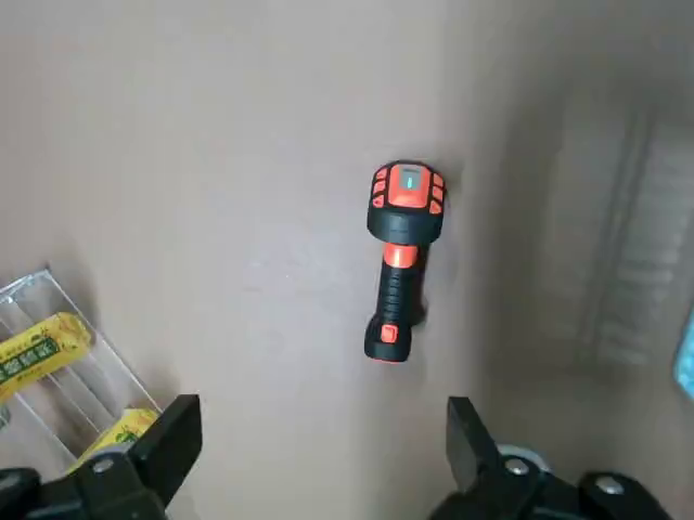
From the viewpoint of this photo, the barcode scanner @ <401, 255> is 0.397 m away.
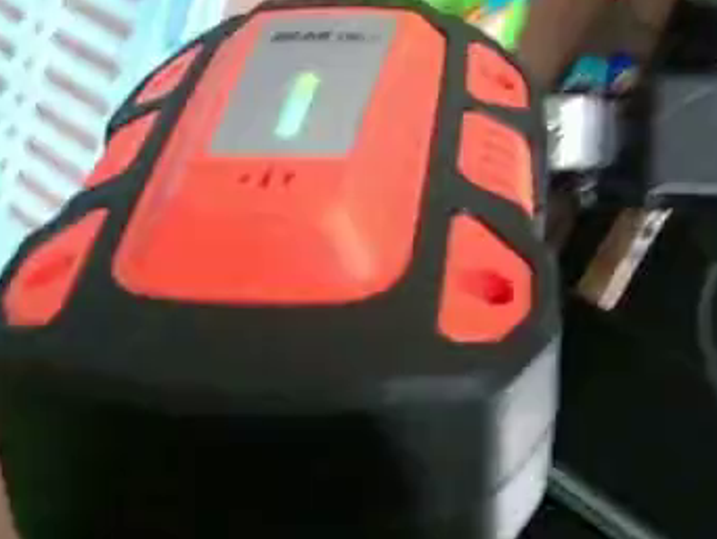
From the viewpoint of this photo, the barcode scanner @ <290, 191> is 0.086 m away.
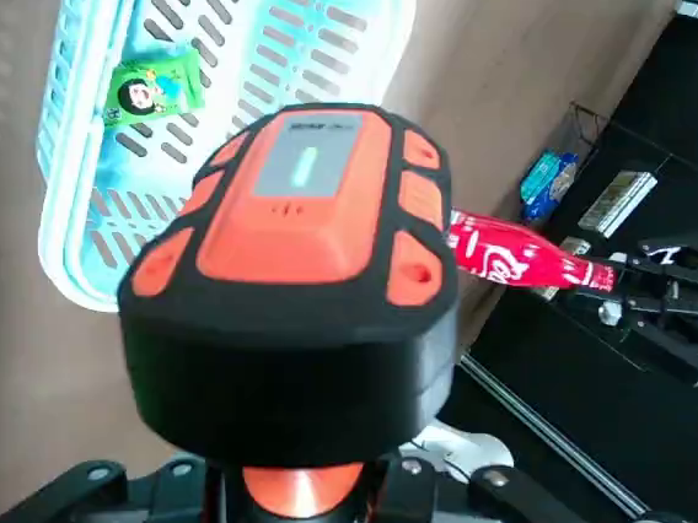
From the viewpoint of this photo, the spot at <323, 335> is 0.068 m away.
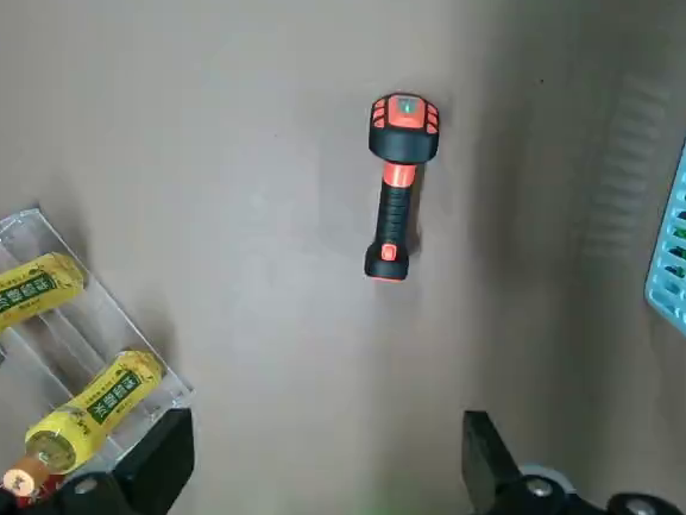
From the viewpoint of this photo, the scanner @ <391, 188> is 0.470 m away.
